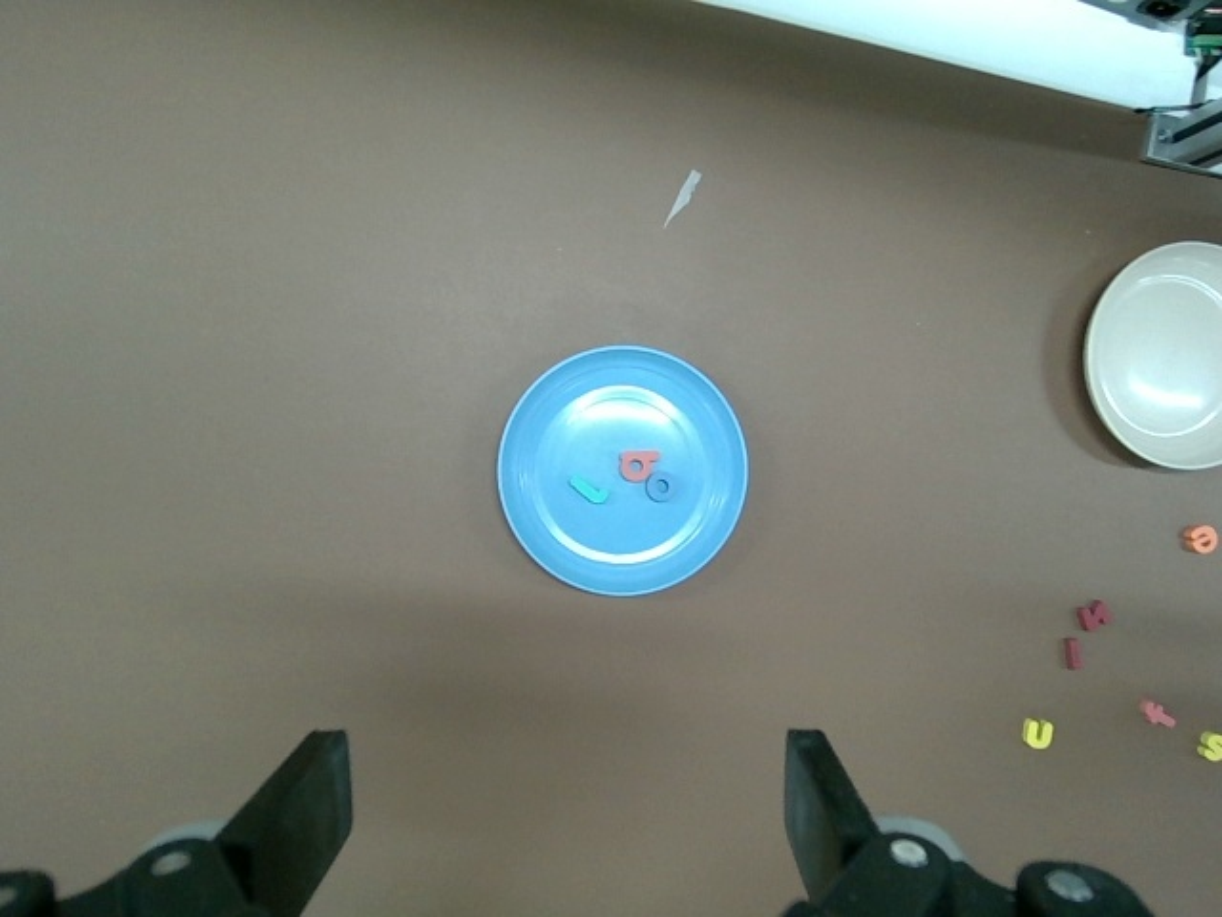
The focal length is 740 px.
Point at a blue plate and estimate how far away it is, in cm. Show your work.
Position in the image: (621, 467)
Opposite edges: (623, 346), (623, 595)
Size in the image = 595 - 346 = 249 px
True size: about 19.7 cm
Distance from the camera = focal length * true size / size in the image = 740 * 19.7 / 249 = 58.5 cm
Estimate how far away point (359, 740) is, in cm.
59.0
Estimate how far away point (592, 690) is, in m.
0.611
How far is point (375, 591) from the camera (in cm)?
58.9
